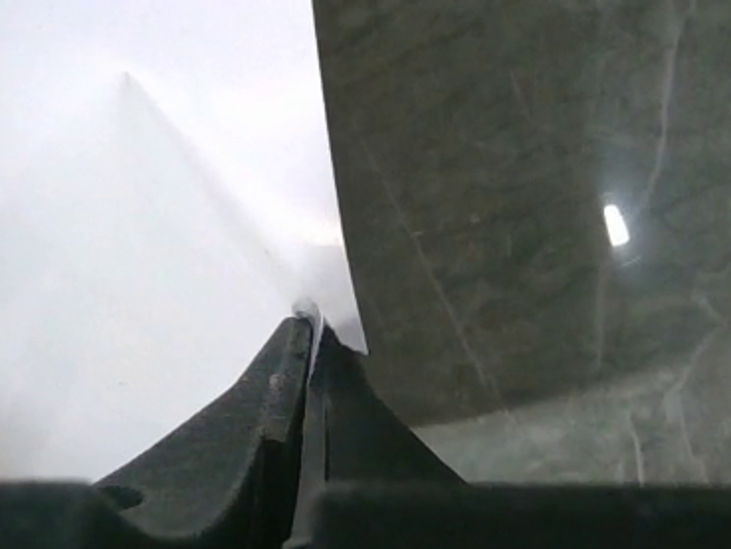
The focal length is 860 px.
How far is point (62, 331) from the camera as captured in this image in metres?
0.30

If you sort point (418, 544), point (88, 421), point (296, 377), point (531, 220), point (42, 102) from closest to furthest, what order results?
point (418, 544)
point (296, 377)
point (531, 220)
point (42, 102)
point (88, 421)

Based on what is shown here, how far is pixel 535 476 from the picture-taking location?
27.0 cm

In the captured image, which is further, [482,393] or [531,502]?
[482,393]

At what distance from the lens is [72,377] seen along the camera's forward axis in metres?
0.31

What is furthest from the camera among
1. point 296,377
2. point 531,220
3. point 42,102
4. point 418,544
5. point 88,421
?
point 88,421

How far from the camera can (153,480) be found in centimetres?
7.8

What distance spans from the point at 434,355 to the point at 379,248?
3.7 centimetres

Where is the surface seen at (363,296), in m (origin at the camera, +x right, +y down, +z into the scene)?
(-0.001, 0.006, 0.264)

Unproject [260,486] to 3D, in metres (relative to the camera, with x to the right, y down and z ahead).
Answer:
(-0.010, 0.019, 0.079)

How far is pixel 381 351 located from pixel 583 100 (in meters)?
0.10

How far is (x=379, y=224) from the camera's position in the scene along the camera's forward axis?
9.86 inches

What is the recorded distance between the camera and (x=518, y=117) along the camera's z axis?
222mm

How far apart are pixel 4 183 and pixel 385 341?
136mm

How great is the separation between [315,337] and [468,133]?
0.374ft

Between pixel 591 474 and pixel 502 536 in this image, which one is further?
pixel 591 474

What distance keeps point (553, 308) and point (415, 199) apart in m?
0.05

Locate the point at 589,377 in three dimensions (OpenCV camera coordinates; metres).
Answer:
(0.064, 0.029, 0.248)

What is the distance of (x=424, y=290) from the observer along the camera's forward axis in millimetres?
255

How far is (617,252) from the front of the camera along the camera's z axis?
229 millimetres

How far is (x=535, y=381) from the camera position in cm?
25.5

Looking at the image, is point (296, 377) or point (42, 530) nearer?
point (42, 530)

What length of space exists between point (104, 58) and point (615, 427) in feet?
0.59
